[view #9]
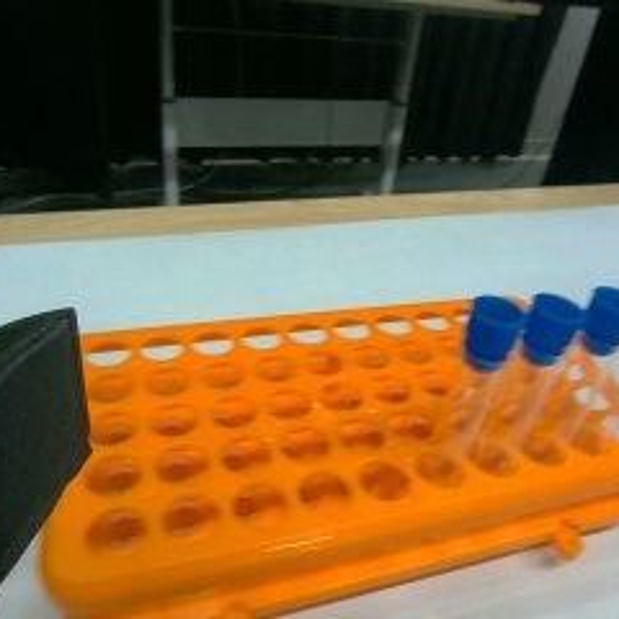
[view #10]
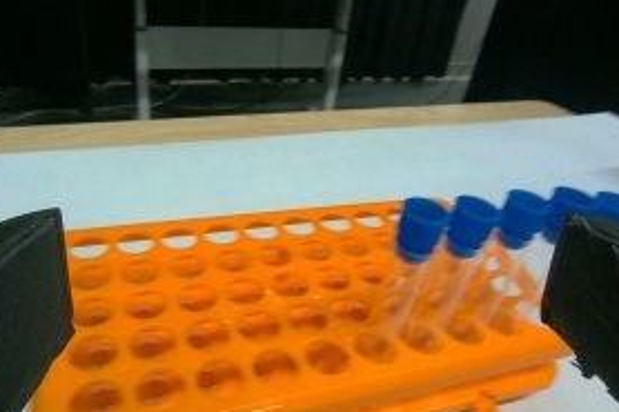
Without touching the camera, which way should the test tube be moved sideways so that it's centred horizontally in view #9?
Left

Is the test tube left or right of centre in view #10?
Right

